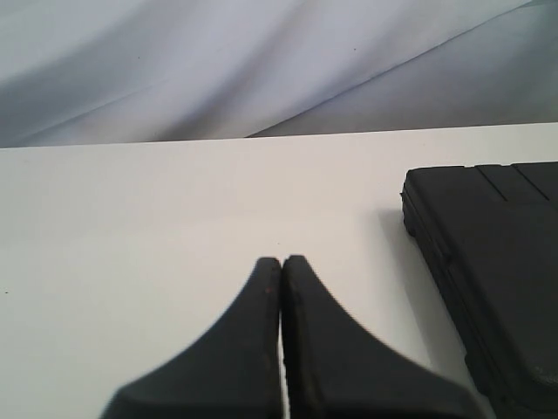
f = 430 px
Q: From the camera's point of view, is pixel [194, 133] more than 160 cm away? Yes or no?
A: No
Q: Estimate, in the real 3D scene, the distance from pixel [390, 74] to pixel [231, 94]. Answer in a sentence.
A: Pixel [231, 94] lies at a distance from pixel [390, 74] of about 33.8 cm.
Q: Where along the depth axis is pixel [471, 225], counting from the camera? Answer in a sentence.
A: Measured from the camera, pixel [471, 225] is 36.4 cm away.
